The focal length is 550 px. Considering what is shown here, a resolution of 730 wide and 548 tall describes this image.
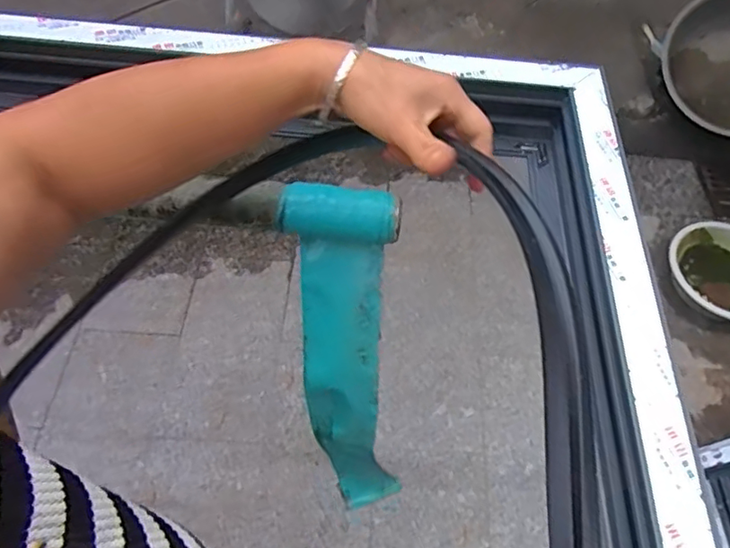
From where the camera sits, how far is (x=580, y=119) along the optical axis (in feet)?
1.644

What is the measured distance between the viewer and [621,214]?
448 millimetres

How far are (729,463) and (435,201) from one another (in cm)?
110.8

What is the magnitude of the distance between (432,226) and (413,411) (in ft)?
2.057

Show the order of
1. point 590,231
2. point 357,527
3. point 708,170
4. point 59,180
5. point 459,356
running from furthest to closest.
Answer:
point 708,170 → point 459,356 → point 357,527 → point 590,231 → point 59,180

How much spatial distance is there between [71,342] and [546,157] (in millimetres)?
1486

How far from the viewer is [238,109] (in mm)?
391

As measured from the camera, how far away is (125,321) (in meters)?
1.643

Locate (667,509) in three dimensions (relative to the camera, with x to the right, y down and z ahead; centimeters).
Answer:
(18.1, 14.1, 32.7)

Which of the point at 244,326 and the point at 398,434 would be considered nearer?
the point at 398,434

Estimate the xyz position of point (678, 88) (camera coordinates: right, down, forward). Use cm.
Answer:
(121.6, -72.0, 212.5)

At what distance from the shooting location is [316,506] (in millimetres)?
1398

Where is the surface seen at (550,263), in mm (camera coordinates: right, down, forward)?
(113, -6, 336)

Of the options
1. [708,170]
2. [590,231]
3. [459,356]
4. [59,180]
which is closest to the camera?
[59,180]

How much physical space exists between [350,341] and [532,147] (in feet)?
0.952

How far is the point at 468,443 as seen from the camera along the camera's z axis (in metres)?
1.477

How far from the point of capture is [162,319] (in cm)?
165.1

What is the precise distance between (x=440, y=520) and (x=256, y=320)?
2.478ft

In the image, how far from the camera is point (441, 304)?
5.525ft

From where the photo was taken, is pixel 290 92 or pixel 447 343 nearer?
pixel 290 92

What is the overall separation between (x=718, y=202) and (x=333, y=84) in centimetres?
209.3

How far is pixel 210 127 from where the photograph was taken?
0.392 metres

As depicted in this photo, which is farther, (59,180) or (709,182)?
(709,182)
